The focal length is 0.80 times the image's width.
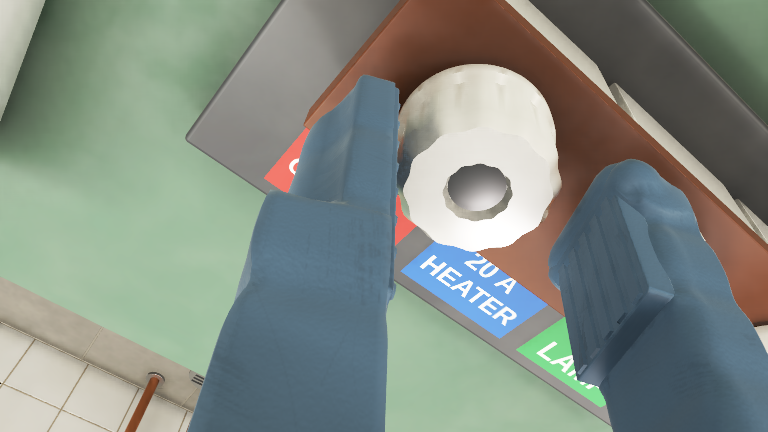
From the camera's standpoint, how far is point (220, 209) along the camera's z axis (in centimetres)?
26.4

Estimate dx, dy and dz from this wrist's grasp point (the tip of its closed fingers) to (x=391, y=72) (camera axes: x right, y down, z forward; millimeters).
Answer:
(2, -19, 8)

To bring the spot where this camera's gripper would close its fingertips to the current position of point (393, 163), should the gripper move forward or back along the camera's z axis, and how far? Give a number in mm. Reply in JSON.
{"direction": "back", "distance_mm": 36}

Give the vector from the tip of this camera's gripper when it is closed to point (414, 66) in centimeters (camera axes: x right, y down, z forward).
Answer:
(0.8, -2.0, 0.7)

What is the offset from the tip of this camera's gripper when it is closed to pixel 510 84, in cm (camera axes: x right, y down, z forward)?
(3.0, -1.4, -0.3)

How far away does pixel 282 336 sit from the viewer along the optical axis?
7.2cm

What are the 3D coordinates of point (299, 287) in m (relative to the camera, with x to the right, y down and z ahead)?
(-0.011, 0.009, 0.080)

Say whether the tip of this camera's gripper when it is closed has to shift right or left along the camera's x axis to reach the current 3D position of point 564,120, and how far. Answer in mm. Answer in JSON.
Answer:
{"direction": "right", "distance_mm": 48}

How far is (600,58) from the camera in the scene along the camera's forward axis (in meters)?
0.192

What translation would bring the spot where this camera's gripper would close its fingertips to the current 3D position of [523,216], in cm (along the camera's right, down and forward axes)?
(3.3, 1.8, -0.6)

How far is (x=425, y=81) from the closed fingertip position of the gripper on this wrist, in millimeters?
19

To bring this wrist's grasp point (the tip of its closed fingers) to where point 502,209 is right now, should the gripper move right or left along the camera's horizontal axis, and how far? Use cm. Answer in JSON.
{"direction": "right", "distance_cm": 2.8}

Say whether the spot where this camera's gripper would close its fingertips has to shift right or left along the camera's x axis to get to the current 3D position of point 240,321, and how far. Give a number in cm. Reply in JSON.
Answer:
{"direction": "left", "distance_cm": 1.6}

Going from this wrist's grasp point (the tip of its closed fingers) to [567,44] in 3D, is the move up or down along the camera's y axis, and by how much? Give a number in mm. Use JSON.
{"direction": "up", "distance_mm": 32}

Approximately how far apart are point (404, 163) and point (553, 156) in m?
0.033

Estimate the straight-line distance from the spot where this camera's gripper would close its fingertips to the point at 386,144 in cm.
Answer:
3.4

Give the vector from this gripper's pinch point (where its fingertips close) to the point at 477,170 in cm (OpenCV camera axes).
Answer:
(2.1, 0.7, -0.9)

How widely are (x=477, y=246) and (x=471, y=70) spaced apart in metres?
0.042

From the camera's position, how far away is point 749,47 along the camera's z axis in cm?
20.6

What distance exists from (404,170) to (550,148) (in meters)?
0.033
